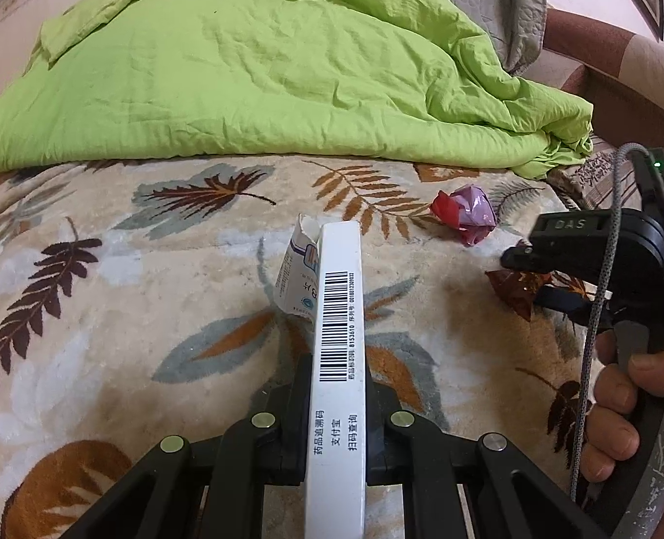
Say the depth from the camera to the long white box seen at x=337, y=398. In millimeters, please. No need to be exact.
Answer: about 71 mm
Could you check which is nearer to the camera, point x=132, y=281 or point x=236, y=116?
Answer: point x=132, y=281
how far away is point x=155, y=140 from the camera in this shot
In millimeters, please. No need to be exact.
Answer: about 294 mm
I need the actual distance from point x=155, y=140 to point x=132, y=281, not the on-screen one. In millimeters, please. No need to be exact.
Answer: about 220 mm
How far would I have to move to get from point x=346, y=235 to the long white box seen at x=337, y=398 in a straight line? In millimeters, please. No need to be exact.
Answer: about 57 mm
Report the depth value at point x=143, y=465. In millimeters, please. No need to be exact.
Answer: about 50 mm
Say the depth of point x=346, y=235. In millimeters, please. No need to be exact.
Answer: about 107 mm
